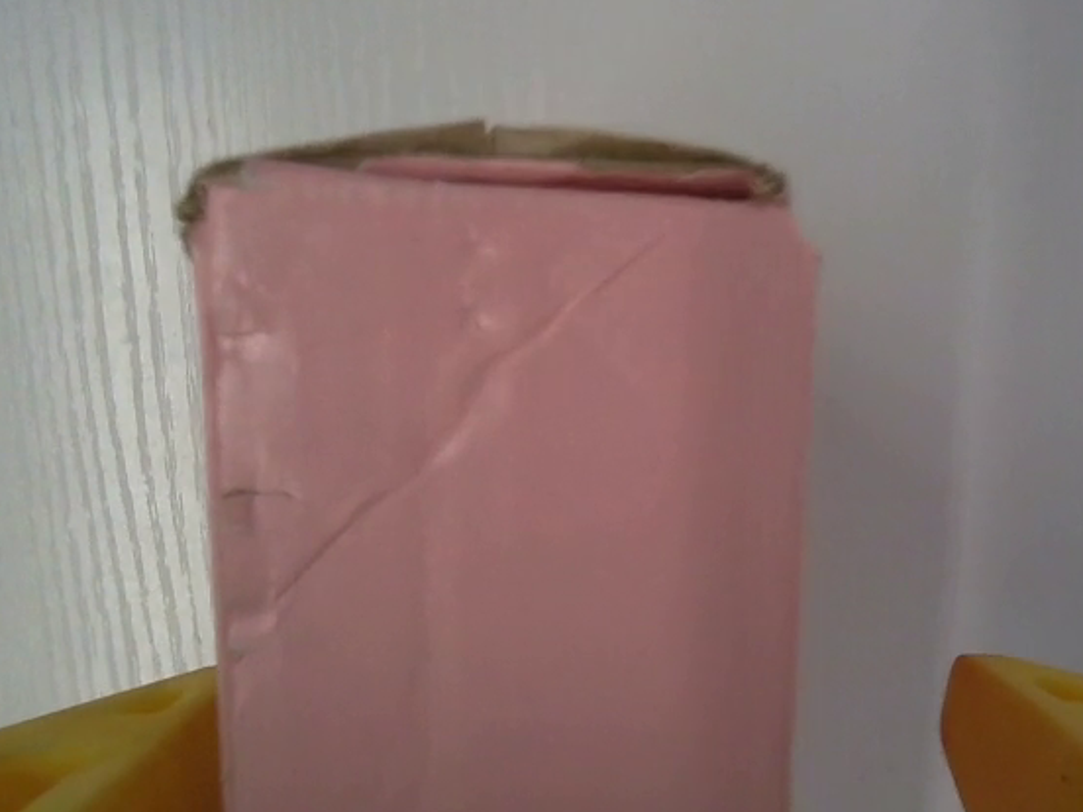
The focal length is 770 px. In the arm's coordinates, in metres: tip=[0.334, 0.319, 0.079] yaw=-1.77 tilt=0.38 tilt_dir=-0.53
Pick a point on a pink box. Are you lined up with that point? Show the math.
Pink box: pixel (583, 573)
Going straight down, the gripper lands at: (606, 695)
Error right in the image: about -0.005 m
Error up in the image: about 0.024 m
Image right, in the arm's axes = (cos(yaw), sin(yaw)) = (cos(-1.77), sin(-1.77)) = (-0.198, -0.980)
Image up, in the arm's axes = (-sin(yaw), cos(yaw)) = (0.980, -0.198)
Move = error right * image right + error up * image up = -0.005 * (-0.198, -0.980) + 0.024 * (0.980, -0.198) = (0.025, 0.000) m
Target = tip + move = (0.334, 0.319) + (0.025, 0.000) = (0.359, 0.319) m
Distance to move = sqrt(0.025^2 + 0.000^2) = 0.025 m
Lined up (within 0.02 m)? 0.025 >= 0.02, so no
